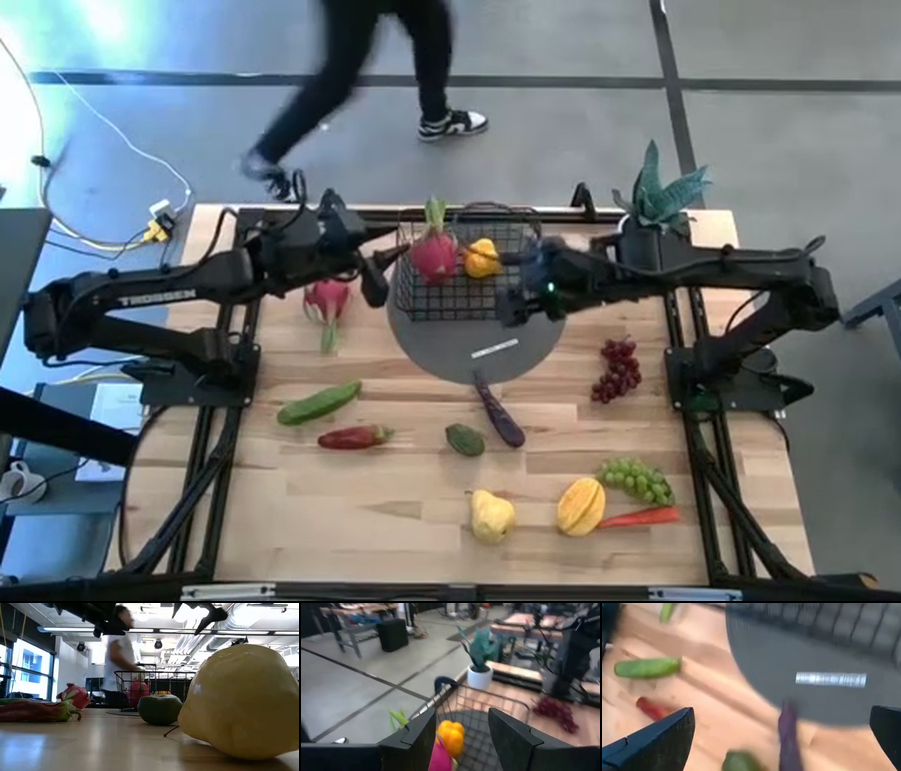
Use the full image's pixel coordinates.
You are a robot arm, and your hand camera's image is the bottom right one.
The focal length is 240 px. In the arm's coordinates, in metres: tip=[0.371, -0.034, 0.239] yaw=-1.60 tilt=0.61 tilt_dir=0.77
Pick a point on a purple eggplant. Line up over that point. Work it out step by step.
Purple eggplant: pixel (793, 763)
Going straight down, the gripper lands at: (848, 697)
Gap right in the picture: about -0.071 m
Gap up in the picture: about -0.092 m
Picture right, in the arm's axes = (cos(yaw), sin(yaw)) = (cos(-1.60), sin(-1.60)) = (-0.029, -1.000)
Picture up, in the arm's axes = (-sin(yaw), cos(yaw)) = (1.000, -0.029)
Move = gap right * picture right + gap up * picture up = -0.071 * (-0.029, -1.000) + (-0.092) * (1.000, -0.029) = (-0.090, 0.074) m
Goal = tip + move = (0.371, -0.034) + (-0.090, 0.074) = (0.281, 0.040) m
Length of the move = sqrt((-0.090)^2 + 0.074^2) = 0.117 m
Lined up before moving (within 0.02 m)? 0.117 >= 0.02, so no
